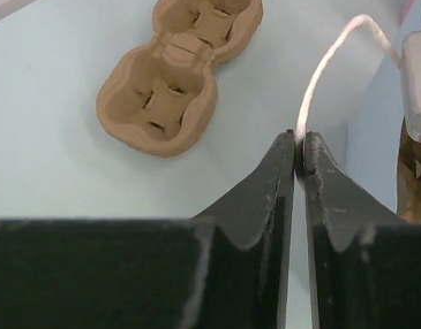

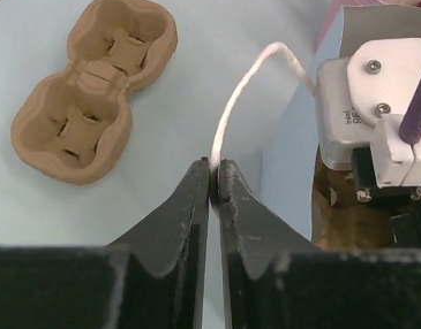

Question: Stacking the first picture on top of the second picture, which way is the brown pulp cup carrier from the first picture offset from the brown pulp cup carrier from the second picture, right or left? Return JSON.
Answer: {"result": "right"}

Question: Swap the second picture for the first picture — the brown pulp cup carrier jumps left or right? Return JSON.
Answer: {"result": "right"}

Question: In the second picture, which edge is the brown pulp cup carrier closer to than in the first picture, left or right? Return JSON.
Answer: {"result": "left"}

